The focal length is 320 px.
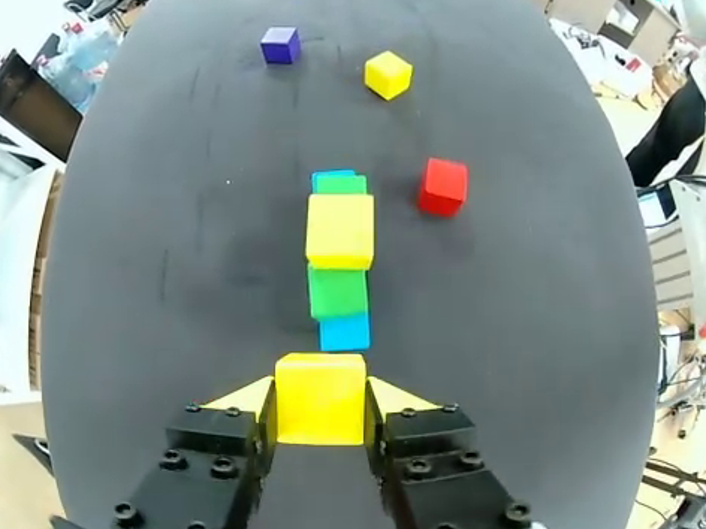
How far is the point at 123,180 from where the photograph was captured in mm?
249

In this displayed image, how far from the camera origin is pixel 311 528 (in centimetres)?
18.4

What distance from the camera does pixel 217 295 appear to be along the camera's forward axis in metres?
0.23

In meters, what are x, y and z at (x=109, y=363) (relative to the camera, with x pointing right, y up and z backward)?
(-0.214, -0.091, -0.209)

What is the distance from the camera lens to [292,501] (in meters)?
0.19

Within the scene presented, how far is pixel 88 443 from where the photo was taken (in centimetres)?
18.8

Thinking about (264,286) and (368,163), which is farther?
(368,163)

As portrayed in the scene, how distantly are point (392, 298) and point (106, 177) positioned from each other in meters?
0.31

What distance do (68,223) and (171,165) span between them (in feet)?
0.49

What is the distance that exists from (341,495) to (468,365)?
0.14m

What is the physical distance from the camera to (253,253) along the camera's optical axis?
0.23 metres

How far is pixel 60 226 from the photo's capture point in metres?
0.24

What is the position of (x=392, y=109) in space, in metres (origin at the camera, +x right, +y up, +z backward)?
(0.039, 0.142, -0.264)

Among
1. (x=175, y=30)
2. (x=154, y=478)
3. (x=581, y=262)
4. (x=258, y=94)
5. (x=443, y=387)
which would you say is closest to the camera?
(x=154, y=478)

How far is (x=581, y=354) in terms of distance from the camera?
0.707ft

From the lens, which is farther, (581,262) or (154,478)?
(581,262)

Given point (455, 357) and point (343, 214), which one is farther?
point (455, 357)

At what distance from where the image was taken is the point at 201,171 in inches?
9.83

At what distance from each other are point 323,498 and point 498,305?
20.0 cm

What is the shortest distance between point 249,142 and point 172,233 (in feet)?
0.34

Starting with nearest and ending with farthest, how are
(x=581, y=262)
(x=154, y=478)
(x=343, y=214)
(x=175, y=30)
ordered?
(x=154, y=478), (x=343, y=214), (x=581, y=262), (x=175, y=30)

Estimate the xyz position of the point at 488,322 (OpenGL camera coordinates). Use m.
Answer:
(0.104, -0.043, -0.223)

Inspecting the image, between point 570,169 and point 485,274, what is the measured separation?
16.0 centimetres
